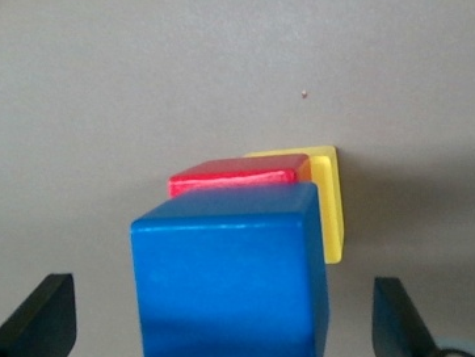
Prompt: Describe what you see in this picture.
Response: A blue block is at the front, with a red block and a yellow block partly hidden behind it. They are on or against a plain grey surface, with a shadow to the right. Two dark gripper fingers show at the lower left and lower right.

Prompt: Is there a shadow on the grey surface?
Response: Yes, to the right.

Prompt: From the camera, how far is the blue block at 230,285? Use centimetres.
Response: 13.7

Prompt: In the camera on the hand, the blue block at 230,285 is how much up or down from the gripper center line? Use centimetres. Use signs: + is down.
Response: -1.4

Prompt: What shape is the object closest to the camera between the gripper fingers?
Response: It is shaped like a cube with slightly rounded edges.

